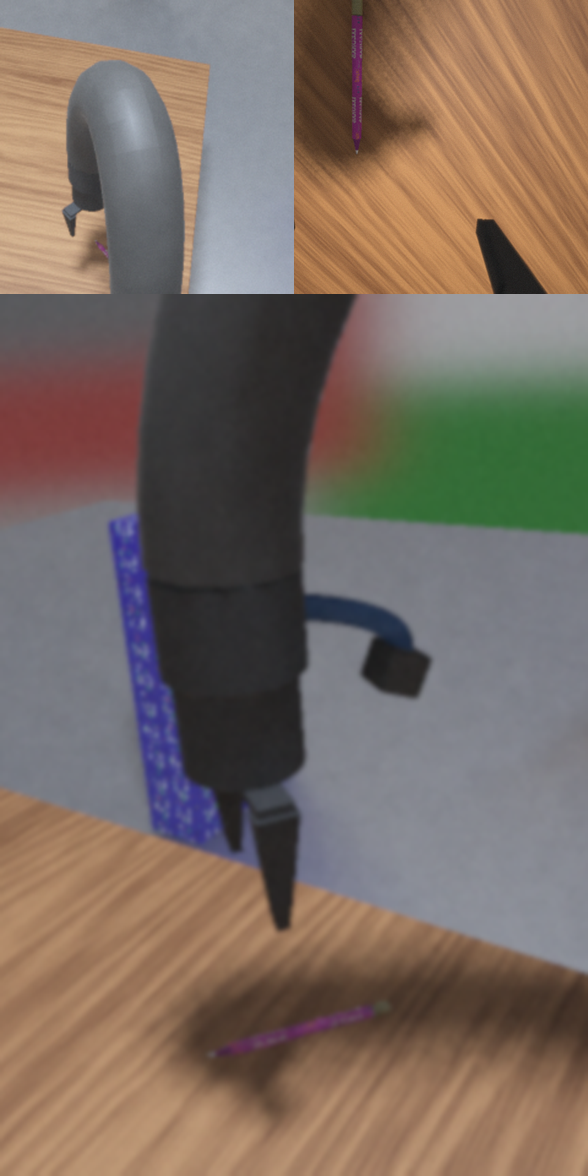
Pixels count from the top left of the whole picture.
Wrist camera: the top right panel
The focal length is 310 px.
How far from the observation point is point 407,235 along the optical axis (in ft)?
1.02

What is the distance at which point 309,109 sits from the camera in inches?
10.02

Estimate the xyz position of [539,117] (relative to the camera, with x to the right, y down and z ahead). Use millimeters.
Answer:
(85, -26, 277)

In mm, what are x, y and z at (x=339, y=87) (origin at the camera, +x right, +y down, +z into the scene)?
(-85, -50, 250)

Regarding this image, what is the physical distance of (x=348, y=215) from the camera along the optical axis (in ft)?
0.97

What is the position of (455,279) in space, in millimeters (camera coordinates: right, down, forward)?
(16, 145, 338)

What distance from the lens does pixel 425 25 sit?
0.786 feet

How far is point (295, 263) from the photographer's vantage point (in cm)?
31.3

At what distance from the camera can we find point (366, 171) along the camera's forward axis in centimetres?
28.1

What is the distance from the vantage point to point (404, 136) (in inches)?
10.70

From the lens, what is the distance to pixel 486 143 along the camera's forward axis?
0.923 feet

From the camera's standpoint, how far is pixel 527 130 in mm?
280

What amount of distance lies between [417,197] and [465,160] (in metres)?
0.06
